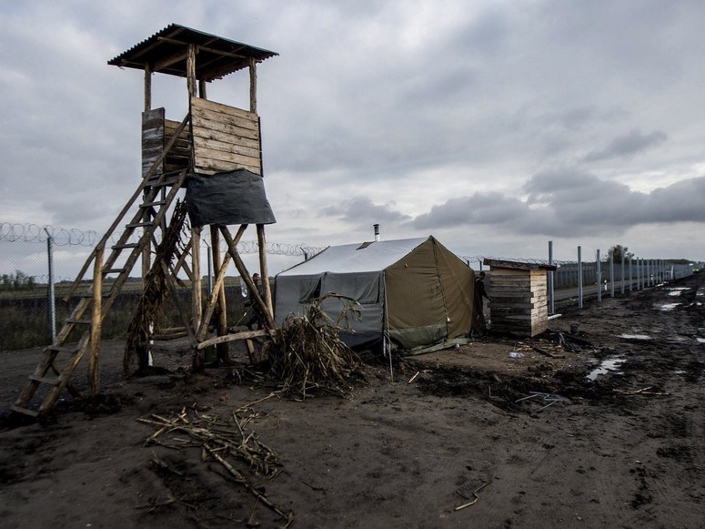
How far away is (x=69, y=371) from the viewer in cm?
568

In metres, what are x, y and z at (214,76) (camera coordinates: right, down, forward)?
(-2.62, -3.57, 9.12)

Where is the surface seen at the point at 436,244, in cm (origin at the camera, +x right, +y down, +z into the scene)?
(203, -49, 1188)

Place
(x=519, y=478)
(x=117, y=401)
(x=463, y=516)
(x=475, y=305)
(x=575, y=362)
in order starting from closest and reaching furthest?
(x=463, y=516) < (x=519, y=478) < (x=117, y=401) < (x=575, y=362) < (x=475, y=305)

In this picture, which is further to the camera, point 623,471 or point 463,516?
point 623,471

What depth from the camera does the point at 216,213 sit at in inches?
300

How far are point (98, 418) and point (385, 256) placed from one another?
729 centimetres

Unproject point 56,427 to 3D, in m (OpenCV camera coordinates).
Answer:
(-3.25, 1.79, 5.24)

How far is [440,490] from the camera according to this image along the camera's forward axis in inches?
159

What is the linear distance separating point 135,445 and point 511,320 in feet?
34.5

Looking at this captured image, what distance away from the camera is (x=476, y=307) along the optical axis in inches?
529

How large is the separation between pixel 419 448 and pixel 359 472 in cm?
91

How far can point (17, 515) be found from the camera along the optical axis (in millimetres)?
3378

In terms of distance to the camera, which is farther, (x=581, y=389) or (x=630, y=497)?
(x=581, y=389)

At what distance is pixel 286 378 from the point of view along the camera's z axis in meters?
7.18

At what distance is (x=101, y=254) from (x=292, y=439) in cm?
380

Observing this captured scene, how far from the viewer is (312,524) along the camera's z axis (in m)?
3.43

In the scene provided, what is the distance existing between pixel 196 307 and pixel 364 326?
4.09 meters

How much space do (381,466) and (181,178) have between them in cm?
527

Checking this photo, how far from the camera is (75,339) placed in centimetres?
1167

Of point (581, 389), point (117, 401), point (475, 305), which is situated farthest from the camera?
point (475, 305)

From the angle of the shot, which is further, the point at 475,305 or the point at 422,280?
the point at 475,305

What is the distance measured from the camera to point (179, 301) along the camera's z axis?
7.84 meters
